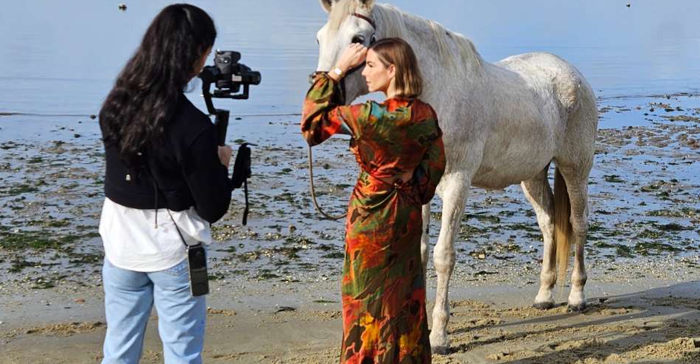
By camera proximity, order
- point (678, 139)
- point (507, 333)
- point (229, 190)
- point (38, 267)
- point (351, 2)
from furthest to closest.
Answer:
point (678, 139)
point (38, 267)
point (507, 333)
point (351, 2)
point (229, 190)

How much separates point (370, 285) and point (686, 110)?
14822 mm

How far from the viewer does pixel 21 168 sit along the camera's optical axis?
1160cm

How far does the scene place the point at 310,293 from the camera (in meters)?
7.59

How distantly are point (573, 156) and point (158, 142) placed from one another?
454 cm

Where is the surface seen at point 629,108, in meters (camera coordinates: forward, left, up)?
(18.27, -5.50, 1.44)

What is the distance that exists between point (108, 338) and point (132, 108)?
104 cm

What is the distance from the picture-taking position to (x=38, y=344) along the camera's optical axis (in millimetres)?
6331

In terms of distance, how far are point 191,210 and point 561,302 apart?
176 inches

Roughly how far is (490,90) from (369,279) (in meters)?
2.39

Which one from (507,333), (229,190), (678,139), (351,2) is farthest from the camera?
(678,139)

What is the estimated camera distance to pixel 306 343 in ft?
21.1

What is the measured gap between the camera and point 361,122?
14.4 ft

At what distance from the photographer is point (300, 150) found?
1329 centimetres

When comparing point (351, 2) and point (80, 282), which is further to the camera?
point (80, 282)

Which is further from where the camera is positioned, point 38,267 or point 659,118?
point 659,118

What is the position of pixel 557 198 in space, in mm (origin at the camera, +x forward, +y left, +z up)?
(7760, -1732, -136)

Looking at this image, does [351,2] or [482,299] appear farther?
[482,299]

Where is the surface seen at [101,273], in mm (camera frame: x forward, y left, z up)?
(8006, 2104, -778)

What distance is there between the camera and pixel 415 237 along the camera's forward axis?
477cm

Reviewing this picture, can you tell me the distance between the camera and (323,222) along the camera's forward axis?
9679 millimetres

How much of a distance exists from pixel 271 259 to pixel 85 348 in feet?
8.15

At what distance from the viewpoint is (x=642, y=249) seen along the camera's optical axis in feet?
29.9
